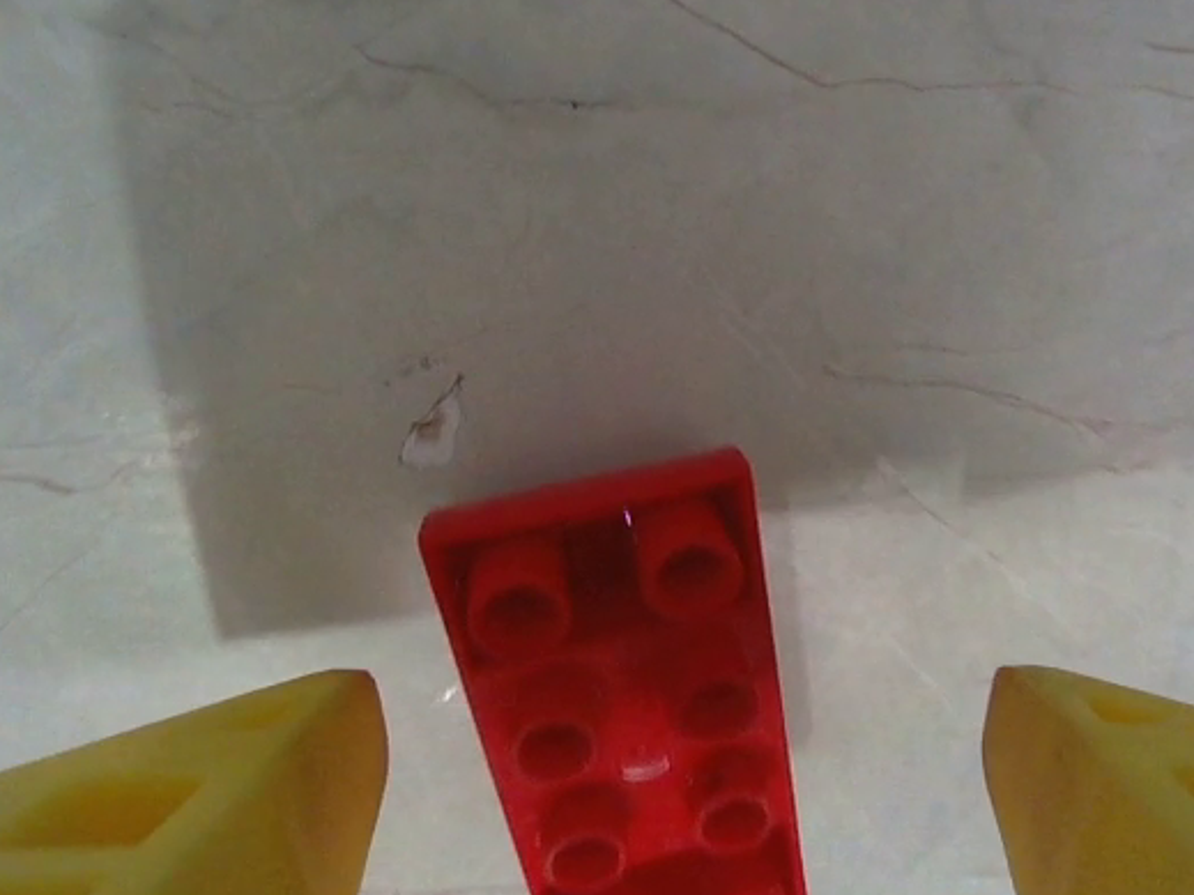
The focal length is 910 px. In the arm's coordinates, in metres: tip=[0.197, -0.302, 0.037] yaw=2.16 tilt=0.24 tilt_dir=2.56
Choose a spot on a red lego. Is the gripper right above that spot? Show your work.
Red lego: at (603, 603)
Spot straight below the gripper: (682, 716)
Error right in the image ≈ -0.007 m
Error up in the image ≈ 0.014 m
Image right, in the arm's axes = (cos(yaw), sin(yaw)) = (cos(2.16), sin(2.16)) = (-0.556, 0.831)
Image up, in the arm's axes = (-sin(yaw), cos(yaw)) = (-0.831, -0.556)
Move = error right · image right + error up · image up = -0.007 · (-0.556, 0.831) + 0.014 · (-0.831, -0.556) = (-0.008, -0.014) m
Target = tip + move = (0.197, -0.302) + (-0.008, -0.014) = (0.189, -0.316) m
Distance to move = √((-0.008)² + (-0.014)²) = 0.016 m
Lined up (within 0.02 m)? 0.016 < 0.02, so yes
